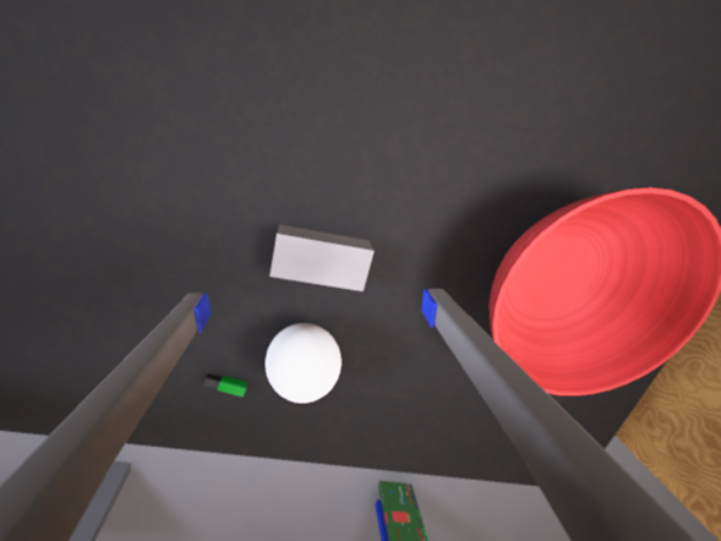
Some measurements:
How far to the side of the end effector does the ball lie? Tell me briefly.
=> For the ball: 1.0 centimeters to the left.
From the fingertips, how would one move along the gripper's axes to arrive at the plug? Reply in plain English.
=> 7.7 centimeters to the left, 12.6 centimeters down and 8.1 centimeters forward in the hand's frame.
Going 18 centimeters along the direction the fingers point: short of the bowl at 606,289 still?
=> no
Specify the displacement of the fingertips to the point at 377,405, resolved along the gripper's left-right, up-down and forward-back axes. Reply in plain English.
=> Should be 5.5 centimeters to the right, 16.8 centimeters down and 9.4 centimeters forward.
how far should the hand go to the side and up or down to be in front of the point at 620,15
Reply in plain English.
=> 19.3 centimeters to the right and 14.4 centimeters up to line up with the point at 620,15.
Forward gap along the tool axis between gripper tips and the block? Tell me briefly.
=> 7.2 centimeters in the pointing direction.
